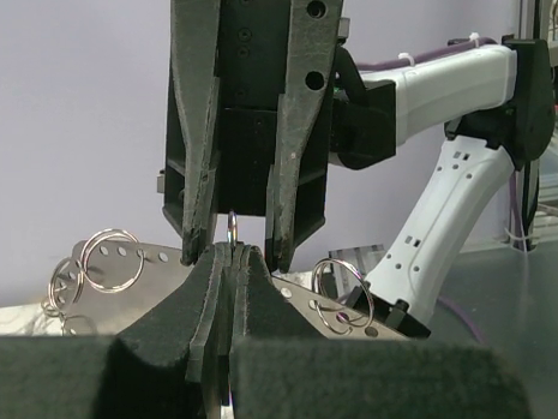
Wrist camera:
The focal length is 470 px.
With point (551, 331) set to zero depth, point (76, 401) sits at -0.570 metres.
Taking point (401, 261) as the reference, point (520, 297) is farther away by 0.176 metres.
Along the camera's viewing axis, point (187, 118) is 0.176 metres out.
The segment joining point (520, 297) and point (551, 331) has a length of 0.069 metres.
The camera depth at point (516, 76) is 0.447 metres.
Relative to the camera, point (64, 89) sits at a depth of 0.682 metres.
